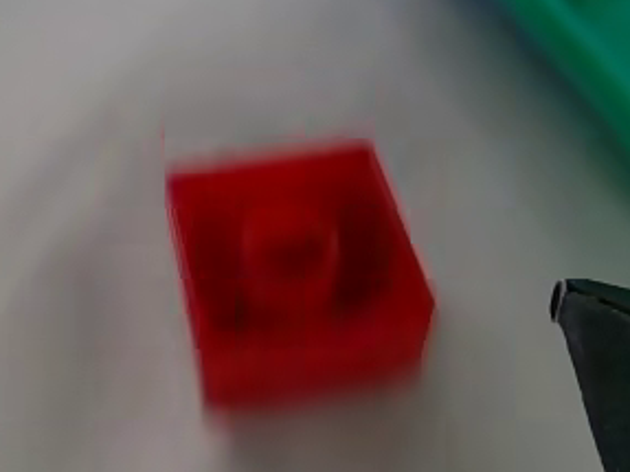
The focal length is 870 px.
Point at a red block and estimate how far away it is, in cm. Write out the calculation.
Position in the image: (310, 299)
Edge pixels: (184, 295), (413, 252)
Size in the image = √((413 − 184)² + (295 − 252)²) = 233 px
Actual size ≈ 3.0 cm
Depth = focal length × actual size ÷ size in the image = 870 × 3.0 ÷ 233 = 11.2 cm
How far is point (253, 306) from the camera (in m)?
0.115
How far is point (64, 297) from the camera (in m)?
0.132
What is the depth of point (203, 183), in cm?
11.8
